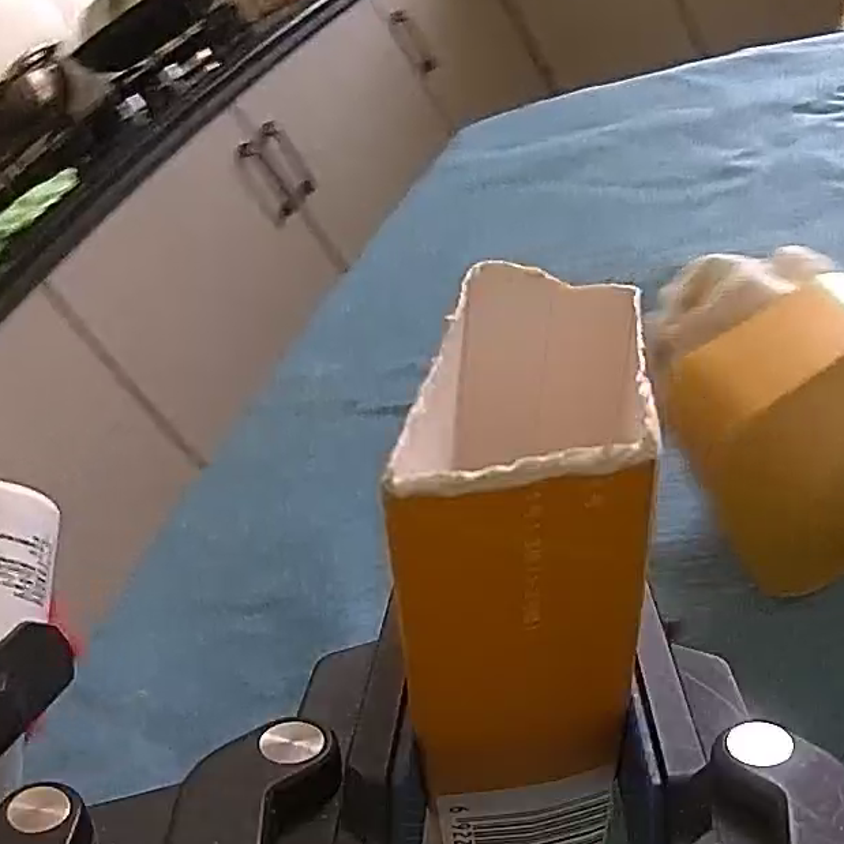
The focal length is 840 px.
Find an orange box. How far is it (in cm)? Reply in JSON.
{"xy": [522, 466], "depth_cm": 6.5}
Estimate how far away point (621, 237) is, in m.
0.37
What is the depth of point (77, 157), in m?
1.11
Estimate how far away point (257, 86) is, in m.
1.14
